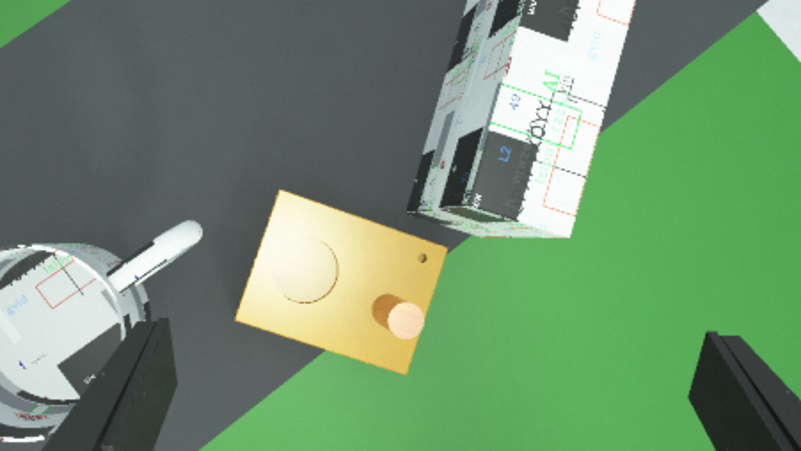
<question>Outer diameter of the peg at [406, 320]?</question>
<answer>about 1.5 cm</answer>
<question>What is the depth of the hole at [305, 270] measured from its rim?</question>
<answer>about 0.7 cm</answer>
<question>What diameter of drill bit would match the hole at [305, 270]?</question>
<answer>about 3.1 cm</answer>
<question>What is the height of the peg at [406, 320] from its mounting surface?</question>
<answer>about 4.4 cm</answer>
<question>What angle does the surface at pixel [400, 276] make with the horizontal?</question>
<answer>about 0°</answer>
